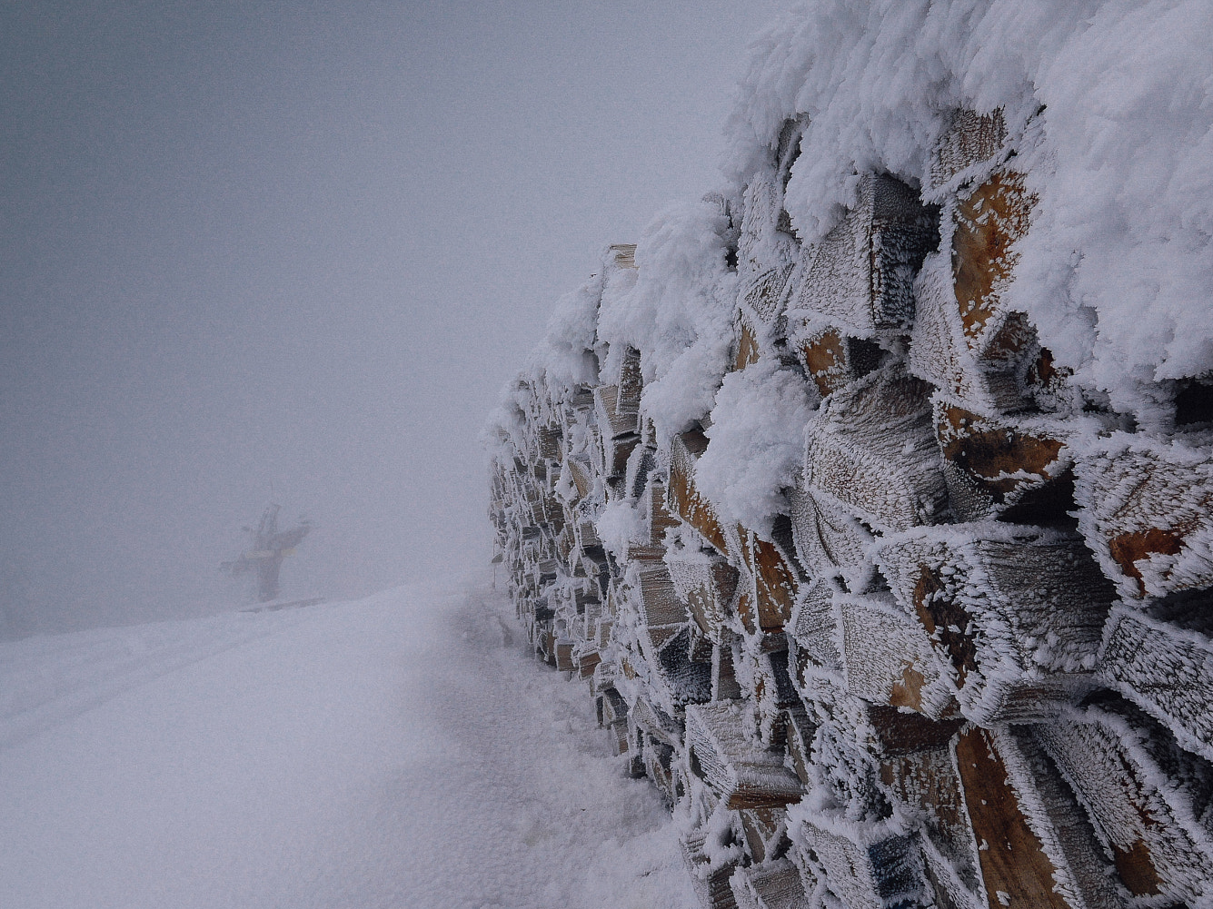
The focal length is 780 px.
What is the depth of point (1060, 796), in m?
0.575
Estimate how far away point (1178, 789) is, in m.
0.501
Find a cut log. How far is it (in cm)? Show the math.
Pixel: (977, 302)
Opposite edges: (971, 405), (988, 176)
Size in the image = √((988 − 971)² + (405 − 176)²) = 230 px
Physical size ≈ 15.5 cm
Depth = focal length × physical size / size in the image = 780 × 15.5 / 230 = 52.6 cm
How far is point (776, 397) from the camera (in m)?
0.763
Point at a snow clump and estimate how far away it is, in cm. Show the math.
Pixel: (755, 444)
Opposite edges: (735, 522), (776, 360)
Size in the image = √((776 − 735)² + (522 − 360)²) = 167 px
Physical size ≈ 16.5 cm
Depth = focal length × physical size / size in the image = 780 × 16.5 / 167 = 77.1 cm
